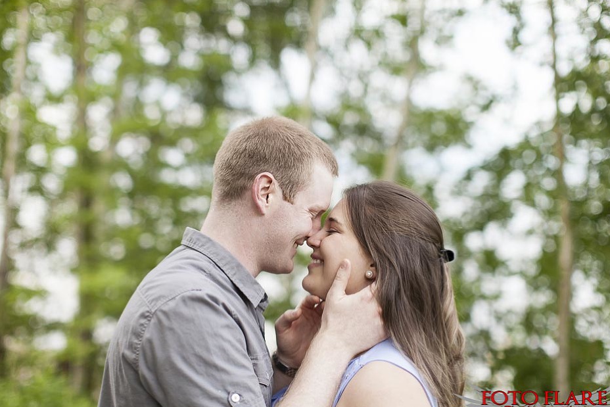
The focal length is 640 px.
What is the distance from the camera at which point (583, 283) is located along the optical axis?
5.91 meters

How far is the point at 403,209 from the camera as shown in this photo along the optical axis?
8.75ft

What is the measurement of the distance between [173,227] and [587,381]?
635 centimetres

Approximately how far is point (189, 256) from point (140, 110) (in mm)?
9848

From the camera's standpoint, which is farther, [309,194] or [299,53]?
[299,53]

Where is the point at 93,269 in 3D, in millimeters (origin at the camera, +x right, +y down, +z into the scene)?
(-2564, 806, 7806)

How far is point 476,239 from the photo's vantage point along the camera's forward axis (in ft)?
28.3

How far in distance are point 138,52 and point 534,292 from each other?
245 inches

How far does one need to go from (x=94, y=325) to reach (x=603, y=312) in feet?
18.5

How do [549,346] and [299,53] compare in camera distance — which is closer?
[549,346]

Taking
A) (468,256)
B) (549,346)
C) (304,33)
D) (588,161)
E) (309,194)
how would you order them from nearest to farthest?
1. (309,194)
2. (588,161)
3. (549,346)
4. (468,256)
5. (304,33)

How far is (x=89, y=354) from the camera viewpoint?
27.2ft

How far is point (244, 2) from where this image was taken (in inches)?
437

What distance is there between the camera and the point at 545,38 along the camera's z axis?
4821 mm

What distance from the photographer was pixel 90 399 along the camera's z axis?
7751 mm

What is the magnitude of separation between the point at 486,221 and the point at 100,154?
5118mm

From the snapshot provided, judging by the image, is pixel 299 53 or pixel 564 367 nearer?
pixel 564 367

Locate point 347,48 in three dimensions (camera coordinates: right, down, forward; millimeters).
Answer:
(727, -2658, 11014)

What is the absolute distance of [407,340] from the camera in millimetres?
2448

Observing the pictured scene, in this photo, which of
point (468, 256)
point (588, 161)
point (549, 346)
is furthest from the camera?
point (468, 256)

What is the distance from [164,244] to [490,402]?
22.3ft

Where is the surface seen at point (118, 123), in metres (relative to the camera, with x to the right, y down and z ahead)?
(-2.41, -1.03, 8.33)

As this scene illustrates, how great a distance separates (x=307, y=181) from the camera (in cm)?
250
